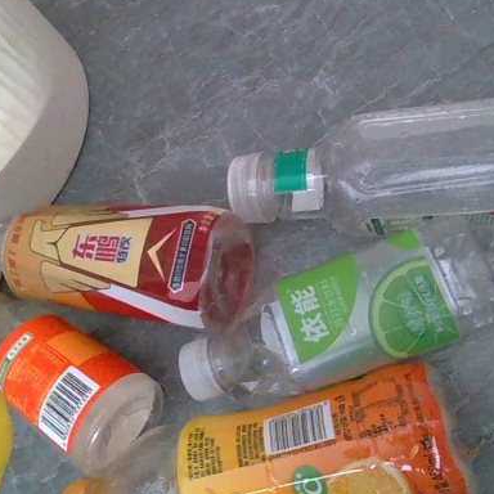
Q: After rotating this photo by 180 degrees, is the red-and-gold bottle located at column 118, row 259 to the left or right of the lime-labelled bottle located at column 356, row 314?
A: right
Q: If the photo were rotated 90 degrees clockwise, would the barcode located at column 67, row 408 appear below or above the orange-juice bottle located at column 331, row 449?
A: above
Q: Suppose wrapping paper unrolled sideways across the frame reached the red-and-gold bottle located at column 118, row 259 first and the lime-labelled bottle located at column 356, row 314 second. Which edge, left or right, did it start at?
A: left
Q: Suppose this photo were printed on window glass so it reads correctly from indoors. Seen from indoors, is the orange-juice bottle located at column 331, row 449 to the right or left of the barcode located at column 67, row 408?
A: right
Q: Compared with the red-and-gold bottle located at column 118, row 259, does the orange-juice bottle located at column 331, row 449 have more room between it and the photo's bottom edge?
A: no
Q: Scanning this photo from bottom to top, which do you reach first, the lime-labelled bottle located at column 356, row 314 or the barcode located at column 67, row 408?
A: the barcode
